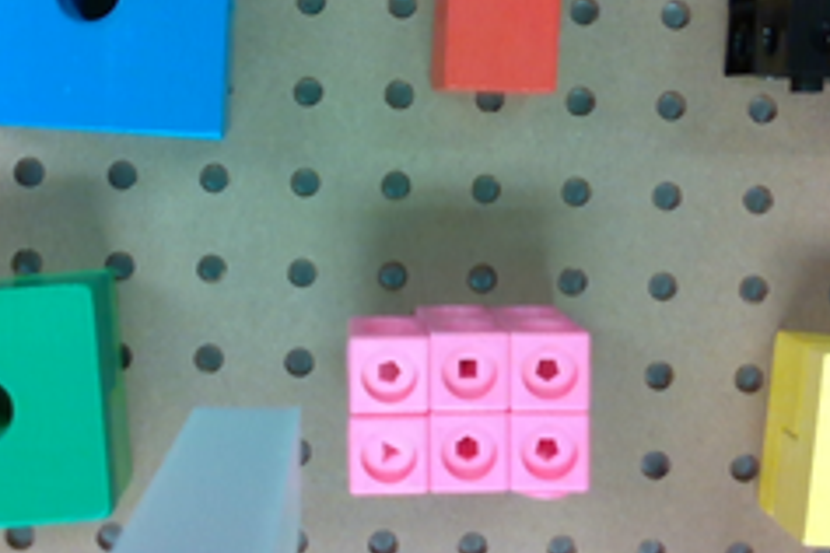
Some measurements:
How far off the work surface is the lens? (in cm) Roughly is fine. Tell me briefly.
The camera is 30 centimeters above the work surface.

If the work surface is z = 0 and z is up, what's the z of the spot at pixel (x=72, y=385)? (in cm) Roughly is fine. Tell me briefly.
Measured up from the work surface, the spot at pixel (x=72, y=385) is at 3 centimeters.

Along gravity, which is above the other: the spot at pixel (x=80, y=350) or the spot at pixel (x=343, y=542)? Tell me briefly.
The one that's higher is the spot at pixel (x=80, y=350).

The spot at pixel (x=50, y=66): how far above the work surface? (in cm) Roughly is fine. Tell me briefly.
Measured up from the work surface, the spot at pixel (x=50, y=66) is at 3 centimeters.

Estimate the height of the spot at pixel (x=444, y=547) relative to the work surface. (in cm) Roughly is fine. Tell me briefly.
Relative to the work surface, the height of the spot at pixel (x=444, y=547) is 0 centimeters.

